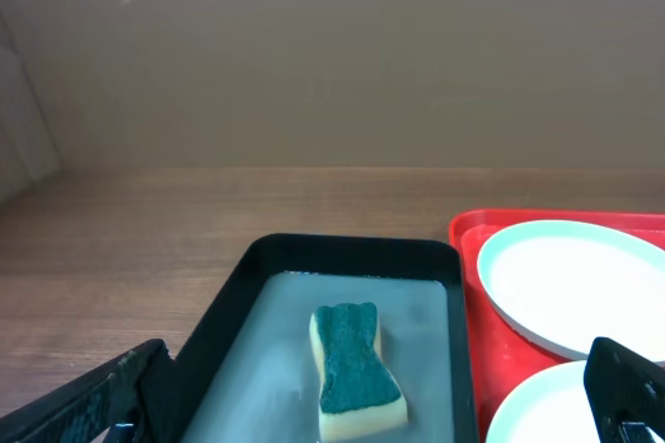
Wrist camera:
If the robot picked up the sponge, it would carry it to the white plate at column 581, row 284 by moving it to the right in the frame.
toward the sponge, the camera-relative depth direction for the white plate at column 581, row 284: closer
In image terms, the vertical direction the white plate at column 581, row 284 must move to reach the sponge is down.
